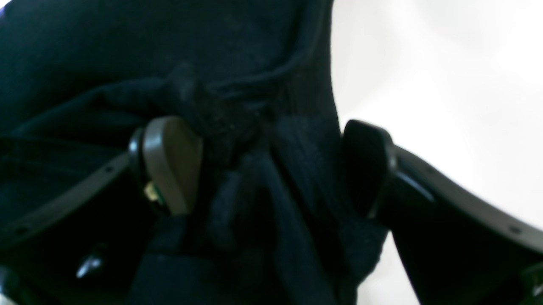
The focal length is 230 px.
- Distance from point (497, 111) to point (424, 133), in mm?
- Approximately 39 mm.
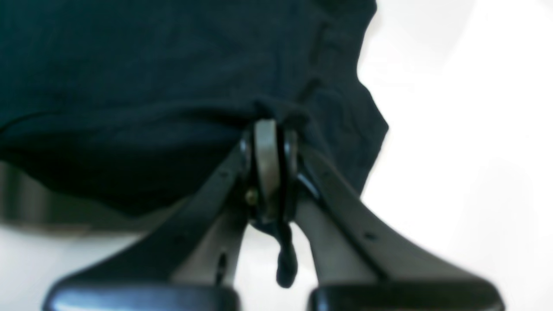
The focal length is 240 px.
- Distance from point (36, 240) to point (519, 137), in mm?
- Approximately 424 mm.
